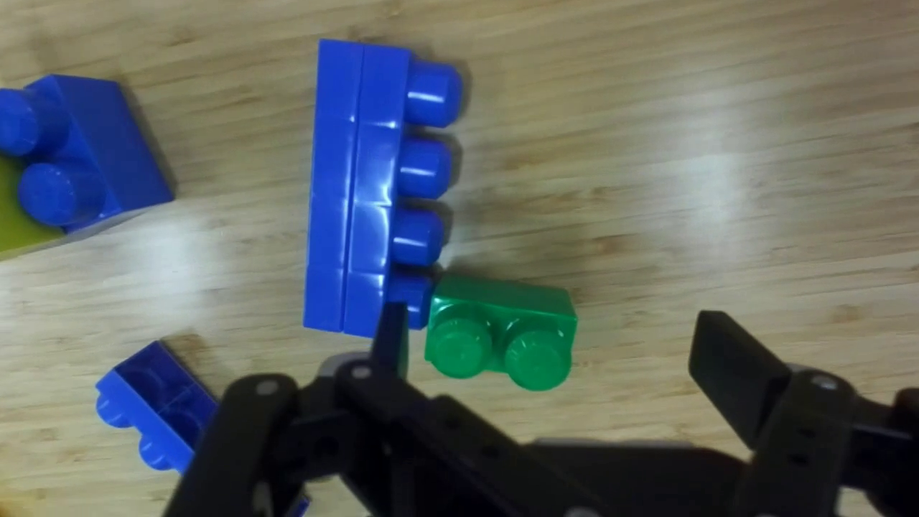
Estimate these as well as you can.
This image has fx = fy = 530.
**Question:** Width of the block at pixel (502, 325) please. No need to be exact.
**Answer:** 6 centimeters

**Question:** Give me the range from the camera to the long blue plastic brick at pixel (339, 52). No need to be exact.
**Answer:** 21 centimeters

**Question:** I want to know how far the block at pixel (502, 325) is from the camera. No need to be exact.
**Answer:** 23 centimeters

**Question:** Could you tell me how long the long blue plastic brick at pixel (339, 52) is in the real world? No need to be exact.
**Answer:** 12 centimeters

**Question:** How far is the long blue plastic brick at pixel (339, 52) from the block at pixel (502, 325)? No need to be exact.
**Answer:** 13 centimeters

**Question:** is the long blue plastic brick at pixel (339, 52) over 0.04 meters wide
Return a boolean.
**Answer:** False

